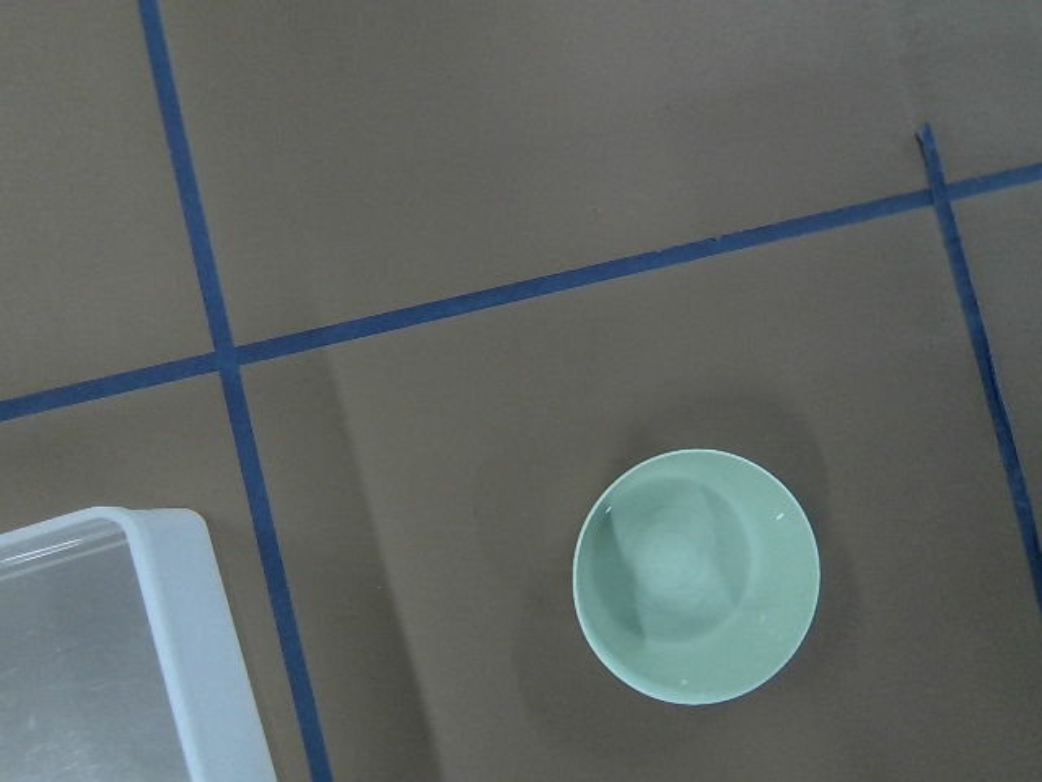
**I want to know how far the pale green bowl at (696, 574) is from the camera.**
40.0 cm or so.

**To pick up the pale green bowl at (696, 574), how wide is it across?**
I'd say 11.8 cm.

